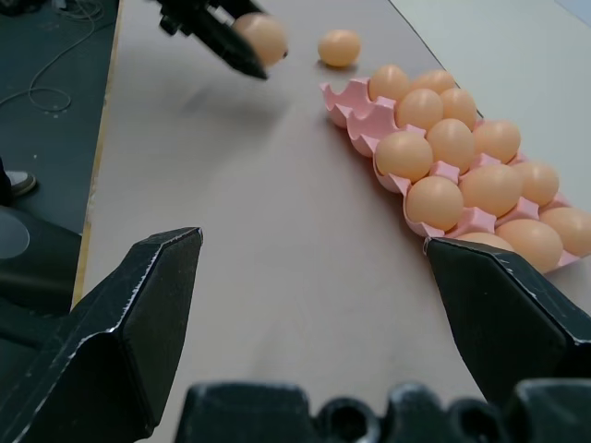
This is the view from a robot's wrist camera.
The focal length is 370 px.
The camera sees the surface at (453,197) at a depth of 24.2 cm.
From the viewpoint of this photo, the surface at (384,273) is 24.8 cm away.
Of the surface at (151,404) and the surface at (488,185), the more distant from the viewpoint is the surface at (488,185).
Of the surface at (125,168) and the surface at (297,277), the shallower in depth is the surface at (297,277).
